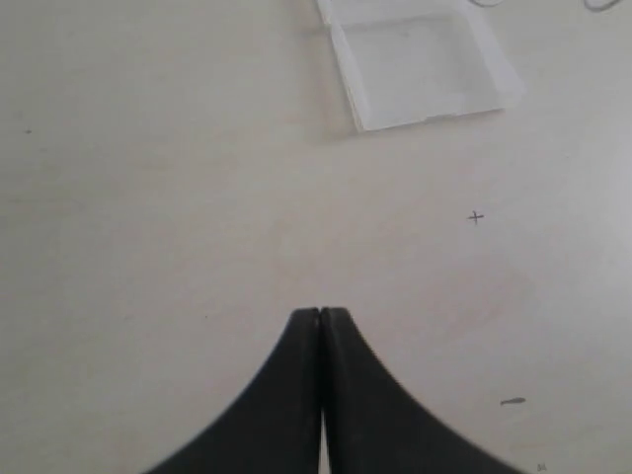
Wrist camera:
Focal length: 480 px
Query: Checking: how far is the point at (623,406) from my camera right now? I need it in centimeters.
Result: 26.0 cm.
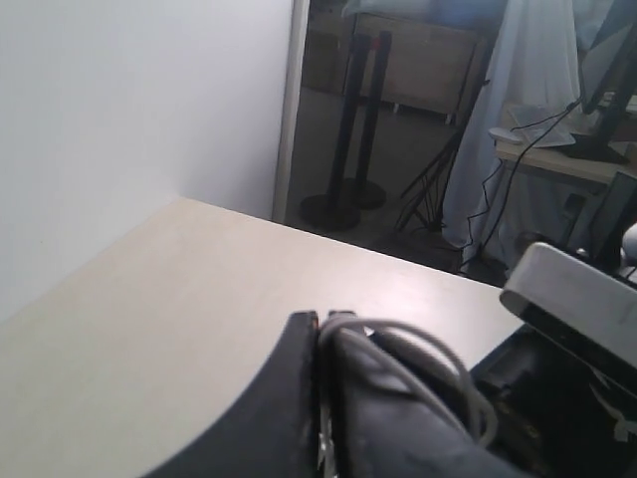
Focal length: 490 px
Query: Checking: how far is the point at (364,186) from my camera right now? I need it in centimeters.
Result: 284.5 cm.
